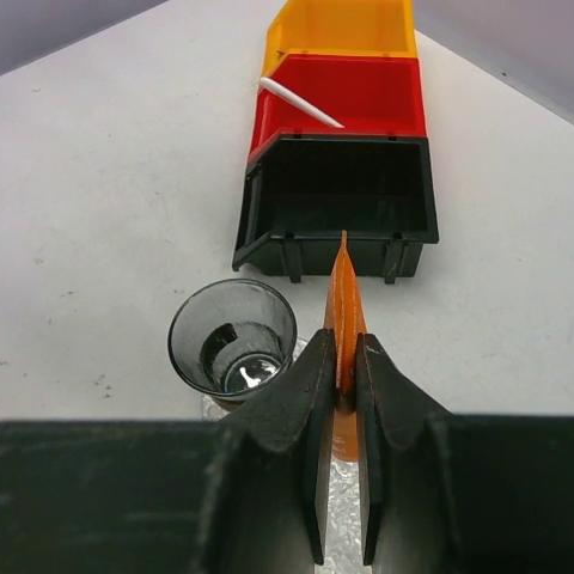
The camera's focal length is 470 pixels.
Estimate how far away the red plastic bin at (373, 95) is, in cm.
51.3
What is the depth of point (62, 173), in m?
0.51
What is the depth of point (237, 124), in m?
0.56
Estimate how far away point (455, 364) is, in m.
0.42
